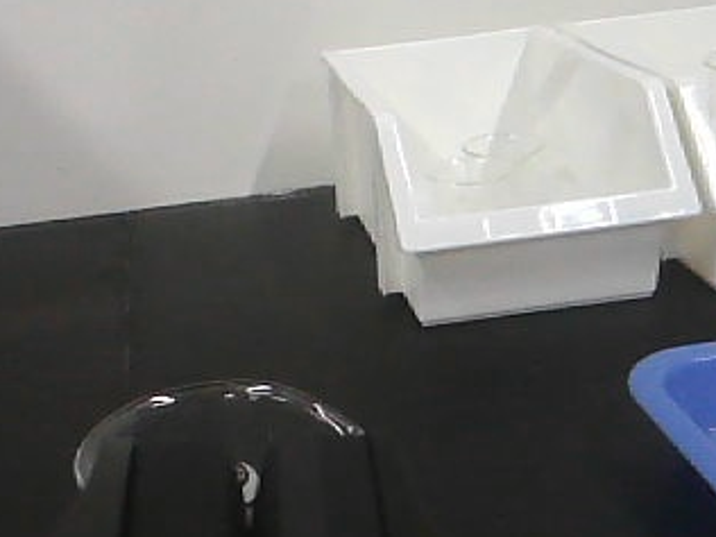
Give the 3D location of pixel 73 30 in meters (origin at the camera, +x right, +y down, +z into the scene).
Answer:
(-0.200, -0.167, 0.768)

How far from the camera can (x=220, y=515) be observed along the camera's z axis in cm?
9.8

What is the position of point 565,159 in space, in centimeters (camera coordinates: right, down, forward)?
(12.3, -6.5, 68.6)

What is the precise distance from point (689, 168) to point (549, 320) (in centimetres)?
10.5

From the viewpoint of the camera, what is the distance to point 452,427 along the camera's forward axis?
20.15 inches

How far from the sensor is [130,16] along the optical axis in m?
0.773

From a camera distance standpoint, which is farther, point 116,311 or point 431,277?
point 116,311

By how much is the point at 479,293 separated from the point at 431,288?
0.026 metres

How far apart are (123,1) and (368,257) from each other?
0.256m

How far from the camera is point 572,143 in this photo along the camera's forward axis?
0.681m

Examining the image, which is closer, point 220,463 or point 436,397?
point 220,463

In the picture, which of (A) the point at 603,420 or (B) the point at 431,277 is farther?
(B) the point at 431,277

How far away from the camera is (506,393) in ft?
1.762

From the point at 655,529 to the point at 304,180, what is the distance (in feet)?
1.507

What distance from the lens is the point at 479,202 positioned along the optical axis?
733mm

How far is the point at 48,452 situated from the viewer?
1.674ft

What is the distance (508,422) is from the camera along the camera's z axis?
51.3cm

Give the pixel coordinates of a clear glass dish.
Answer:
(207, 404)
